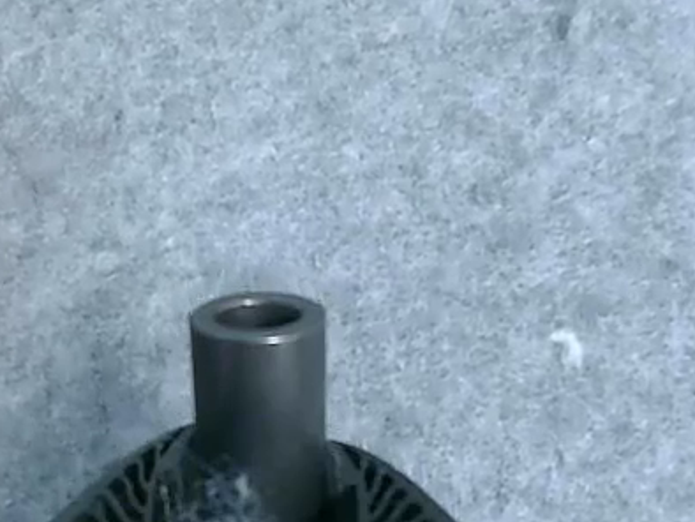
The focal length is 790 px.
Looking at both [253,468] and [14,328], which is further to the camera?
[14,328]

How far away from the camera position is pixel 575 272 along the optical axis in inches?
7.25

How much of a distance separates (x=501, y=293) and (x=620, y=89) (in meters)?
0.060

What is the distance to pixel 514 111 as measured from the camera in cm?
19.8

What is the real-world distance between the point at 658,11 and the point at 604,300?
0.077 metres

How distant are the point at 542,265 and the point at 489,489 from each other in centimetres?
5.2

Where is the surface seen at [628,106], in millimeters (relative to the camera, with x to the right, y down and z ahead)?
(67, -37, 197)

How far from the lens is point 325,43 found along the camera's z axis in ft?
0.682

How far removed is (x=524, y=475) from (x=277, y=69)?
0.116 m

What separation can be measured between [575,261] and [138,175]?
10.8 centimetres

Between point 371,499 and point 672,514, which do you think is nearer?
point 371,499

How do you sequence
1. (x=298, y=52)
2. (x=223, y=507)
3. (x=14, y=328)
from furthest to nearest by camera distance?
1. (x=298, y=52)
2. (x=14, y=328)
3. (x=223, y=507)

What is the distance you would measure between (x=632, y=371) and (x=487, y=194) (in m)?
0.051

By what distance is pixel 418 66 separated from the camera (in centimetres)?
20.4

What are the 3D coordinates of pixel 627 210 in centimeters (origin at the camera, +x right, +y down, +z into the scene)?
(6.4, -1.1, 18.8)

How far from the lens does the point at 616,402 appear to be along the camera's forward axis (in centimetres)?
17.4

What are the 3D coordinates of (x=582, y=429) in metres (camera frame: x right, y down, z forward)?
(0.051, 0.036, 0.172)

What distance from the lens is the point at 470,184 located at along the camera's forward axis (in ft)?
0.632

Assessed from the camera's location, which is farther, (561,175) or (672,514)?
(561,175)

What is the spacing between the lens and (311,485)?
111 mm

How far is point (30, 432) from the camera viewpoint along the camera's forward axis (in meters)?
0.179

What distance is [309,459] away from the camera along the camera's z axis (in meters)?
0.111

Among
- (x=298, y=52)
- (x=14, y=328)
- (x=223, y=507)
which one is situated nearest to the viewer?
(x=223, y=507)
